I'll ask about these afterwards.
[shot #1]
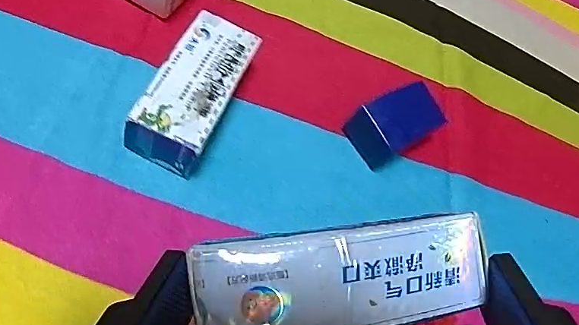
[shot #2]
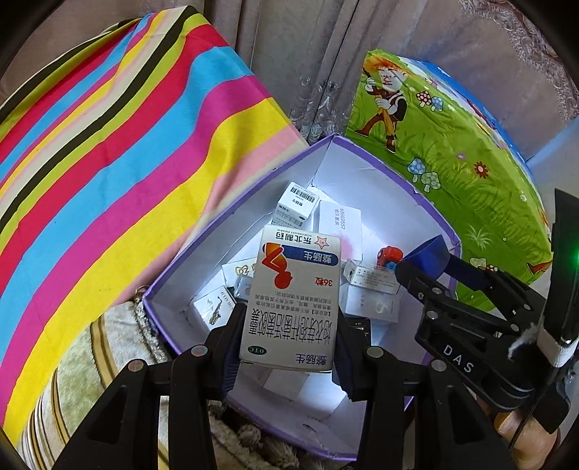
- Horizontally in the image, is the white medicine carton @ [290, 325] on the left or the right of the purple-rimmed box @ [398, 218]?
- left
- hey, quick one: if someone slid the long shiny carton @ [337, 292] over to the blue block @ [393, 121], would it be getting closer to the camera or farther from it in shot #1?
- farther
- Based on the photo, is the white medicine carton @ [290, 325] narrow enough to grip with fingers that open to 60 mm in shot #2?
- yes
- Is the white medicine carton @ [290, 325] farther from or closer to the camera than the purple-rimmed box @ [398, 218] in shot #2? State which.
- closer
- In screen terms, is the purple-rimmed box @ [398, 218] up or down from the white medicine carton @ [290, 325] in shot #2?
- up
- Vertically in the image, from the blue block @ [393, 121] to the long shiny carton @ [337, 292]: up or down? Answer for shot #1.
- down
